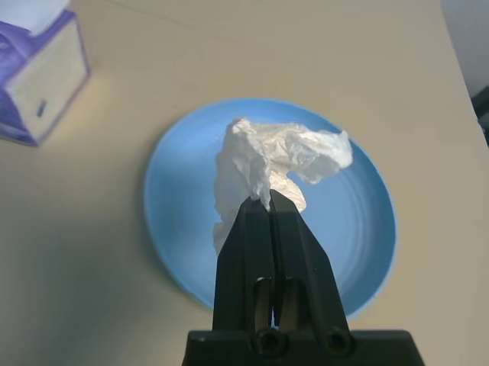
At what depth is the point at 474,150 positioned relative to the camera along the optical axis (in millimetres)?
347

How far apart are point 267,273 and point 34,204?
0.203 meters

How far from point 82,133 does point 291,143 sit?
7.71 inches

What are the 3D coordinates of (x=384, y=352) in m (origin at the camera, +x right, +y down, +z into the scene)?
(0.030, 0.035, 0.061)

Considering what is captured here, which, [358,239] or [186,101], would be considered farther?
[186,101]

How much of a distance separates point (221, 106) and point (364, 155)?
0.137 meters

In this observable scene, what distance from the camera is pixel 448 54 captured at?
0.448 m

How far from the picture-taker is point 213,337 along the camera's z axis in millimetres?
63

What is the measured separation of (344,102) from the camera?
34.2 centimetres

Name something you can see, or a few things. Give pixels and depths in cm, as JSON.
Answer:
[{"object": "crumpled white paper", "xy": [278, 155], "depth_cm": 13.4}]

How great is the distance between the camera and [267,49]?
1.195ft

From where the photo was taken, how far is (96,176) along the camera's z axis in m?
0.235

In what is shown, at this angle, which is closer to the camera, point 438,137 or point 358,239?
point 358,239

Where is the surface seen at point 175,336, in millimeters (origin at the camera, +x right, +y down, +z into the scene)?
(-41, 99, 191)

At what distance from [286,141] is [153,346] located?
15.1 centimetres

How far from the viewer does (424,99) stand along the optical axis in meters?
0.377

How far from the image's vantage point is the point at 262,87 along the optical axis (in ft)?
1.076

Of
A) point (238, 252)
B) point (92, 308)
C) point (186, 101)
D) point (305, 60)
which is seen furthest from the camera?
point (305, 60)
